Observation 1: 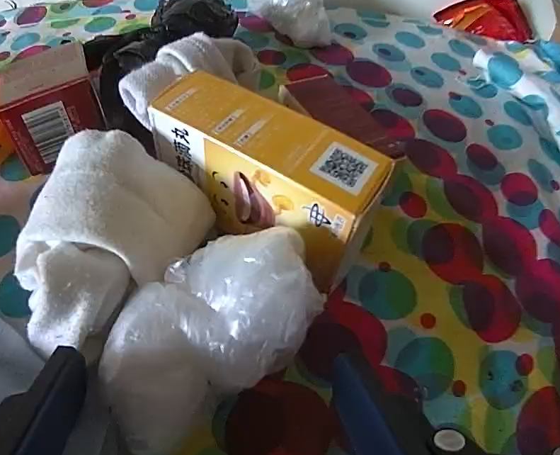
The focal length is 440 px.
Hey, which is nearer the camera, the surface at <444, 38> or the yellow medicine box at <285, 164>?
the yellow medicine box at <285, 164>
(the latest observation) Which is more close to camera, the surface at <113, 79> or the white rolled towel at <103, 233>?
the white rolled towel at <103, 233>
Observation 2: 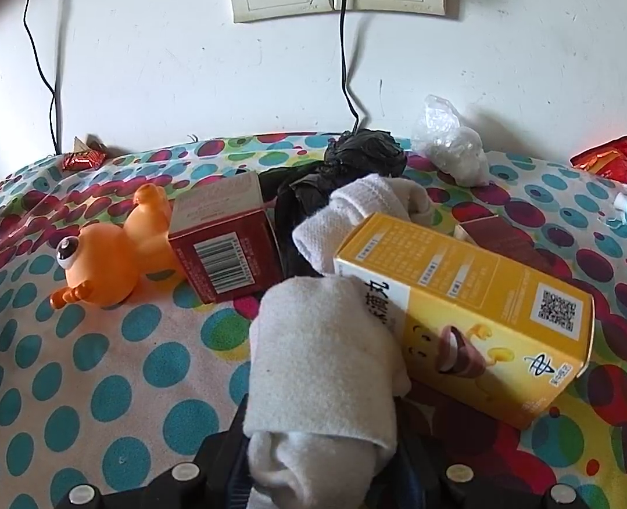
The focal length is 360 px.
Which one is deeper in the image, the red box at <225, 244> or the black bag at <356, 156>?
the black bag
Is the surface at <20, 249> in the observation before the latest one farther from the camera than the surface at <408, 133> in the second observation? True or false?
false
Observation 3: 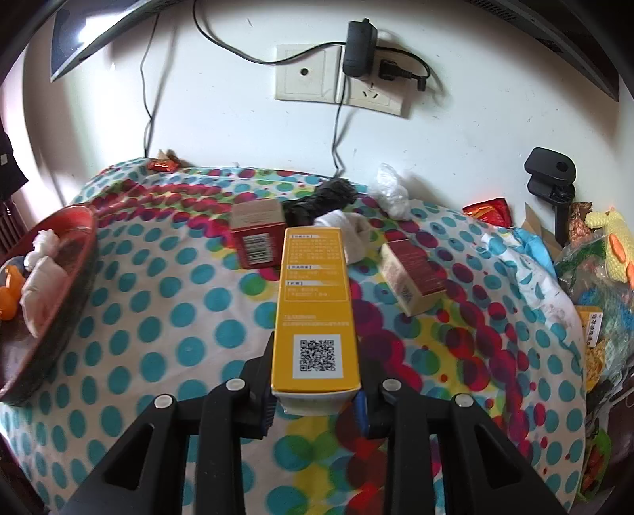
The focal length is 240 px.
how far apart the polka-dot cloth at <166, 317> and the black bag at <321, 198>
181 millimetres
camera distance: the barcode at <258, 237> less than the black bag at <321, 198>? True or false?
true
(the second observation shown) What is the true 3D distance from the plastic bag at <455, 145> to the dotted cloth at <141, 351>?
227 millimetres
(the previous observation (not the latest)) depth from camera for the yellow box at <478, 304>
94 millimetres
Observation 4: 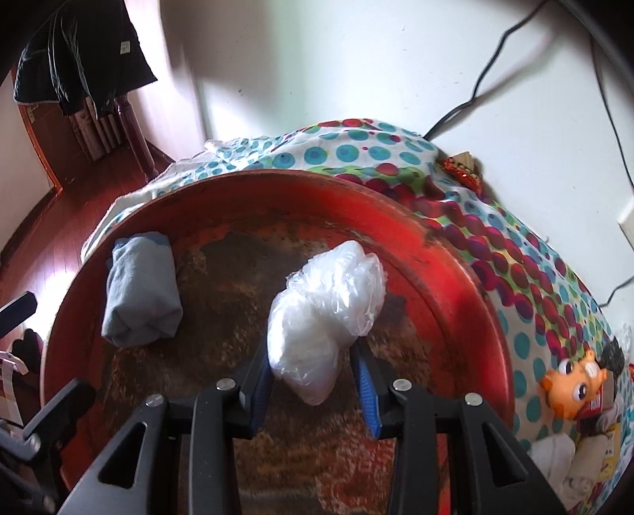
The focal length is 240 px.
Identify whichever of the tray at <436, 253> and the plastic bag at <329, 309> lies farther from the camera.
the tray
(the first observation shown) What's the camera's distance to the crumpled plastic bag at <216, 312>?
113 millimetres
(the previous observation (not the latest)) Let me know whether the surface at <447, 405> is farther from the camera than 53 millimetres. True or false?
true
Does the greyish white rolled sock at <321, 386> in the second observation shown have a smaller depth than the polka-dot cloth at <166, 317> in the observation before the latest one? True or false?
true
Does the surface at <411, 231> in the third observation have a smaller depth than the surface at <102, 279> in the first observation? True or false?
false
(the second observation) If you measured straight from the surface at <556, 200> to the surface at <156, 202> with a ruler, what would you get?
264 millimetres
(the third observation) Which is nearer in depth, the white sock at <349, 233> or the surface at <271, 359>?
the surface at <271, 359>
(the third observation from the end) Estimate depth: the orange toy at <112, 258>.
158 millimetres
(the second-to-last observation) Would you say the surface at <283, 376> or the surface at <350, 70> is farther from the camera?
the surface at <350, 70>
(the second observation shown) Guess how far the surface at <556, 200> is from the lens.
221 millimetres
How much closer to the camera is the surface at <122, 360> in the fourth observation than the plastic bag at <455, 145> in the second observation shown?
92 millimetres
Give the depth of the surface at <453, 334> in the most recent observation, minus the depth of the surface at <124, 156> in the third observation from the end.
-203 millimetres
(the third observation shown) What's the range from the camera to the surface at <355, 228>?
205 millimetres
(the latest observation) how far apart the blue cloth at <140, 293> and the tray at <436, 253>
194 millimetres
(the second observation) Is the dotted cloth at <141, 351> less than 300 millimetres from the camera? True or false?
true
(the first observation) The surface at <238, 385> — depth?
115 millimetres
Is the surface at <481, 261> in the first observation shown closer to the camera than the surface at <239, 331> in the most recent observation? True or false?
false
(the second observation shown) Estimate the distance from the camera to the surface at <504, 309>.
91 millimetres
